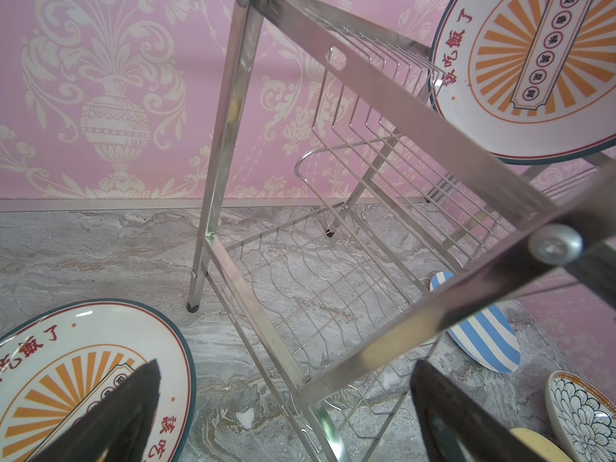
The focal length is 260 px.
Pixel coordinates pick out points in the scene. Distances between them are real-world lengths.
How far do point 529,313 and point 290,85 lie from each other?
0.760 metres

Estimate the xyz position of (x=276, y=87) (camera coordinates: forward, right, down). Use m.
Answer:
(0.398, -0.050, -0.209)

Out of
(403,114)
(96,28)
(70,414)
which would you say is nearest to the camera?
(403,114)

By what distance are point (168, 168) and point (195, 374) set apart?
0.305 metres

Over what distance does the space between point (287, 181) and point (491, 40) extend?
378 mm

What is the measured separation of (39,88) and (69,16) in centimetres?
8.9

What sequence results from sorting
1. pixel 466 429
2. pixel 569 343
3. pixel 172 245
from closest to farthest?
pixel 466 429, pixel 172 245, pixel 569 343

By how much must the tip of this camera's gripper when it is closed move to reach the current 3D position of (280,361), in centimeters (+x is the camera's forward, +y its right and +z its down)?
(10.3, -1.3, 4.5)

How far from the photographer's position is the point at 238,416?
0.291 metres

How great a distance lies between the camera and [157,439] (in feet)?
0.789

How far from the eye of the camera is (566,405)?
0.521 metres

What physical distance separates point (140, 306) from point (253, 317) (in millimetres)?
174

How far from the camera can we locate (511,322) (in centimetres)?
63.7

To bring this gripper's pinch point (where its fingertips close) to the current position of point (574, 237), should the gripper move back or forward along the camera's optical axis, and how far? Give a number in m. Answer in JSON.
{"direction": "back", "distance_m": 0.017}

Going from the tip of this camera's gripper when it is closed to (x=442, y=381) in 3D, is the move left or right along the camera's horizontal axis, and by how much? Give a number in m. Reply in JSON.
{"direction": "right", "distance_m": 0.050}

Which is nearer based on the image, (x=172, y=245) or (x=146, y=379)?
(x=146, y=379)

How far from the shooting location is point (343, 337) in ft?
1.370

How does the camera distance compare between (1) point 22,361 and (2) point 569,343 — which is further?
(2) point 569,343

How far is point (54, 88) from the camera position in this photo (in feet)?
0.910

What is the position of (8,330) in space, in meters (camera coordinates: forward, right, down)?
(0.244, -0.313, 0.098)

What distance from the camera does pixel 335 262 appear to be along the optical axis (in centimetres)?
51.5

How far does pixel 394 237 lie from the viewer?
0.661 m

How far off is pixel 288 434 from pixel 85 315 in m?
0.264

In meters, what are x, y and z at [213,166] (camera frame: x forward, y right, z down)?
(0.195, -0.074, -0.047)

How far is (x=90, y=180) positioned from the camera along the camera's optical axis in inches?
14.67

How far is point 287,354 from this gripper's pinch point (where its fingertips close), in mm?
116

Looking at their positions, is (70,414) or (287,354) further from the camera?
(70,414)
